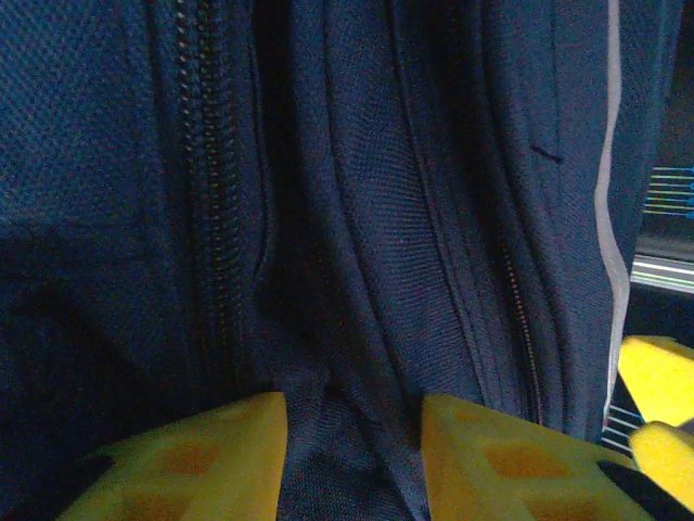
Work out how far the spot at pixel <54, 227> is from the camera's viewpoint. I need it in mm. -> 61 millimetres.
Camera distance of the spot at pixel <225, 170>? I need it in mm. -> 66 millimetres.
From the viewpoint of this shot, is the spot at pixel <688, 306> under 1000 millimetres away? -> Yes.
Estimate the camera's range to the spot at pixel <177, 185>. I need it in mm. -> 65 millimetres.
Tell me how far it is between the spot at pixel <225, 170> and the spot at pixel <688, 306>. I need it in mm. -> 899 millimetres.
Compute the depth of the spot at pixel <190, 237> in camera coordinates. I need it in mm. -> 69 millimetres.
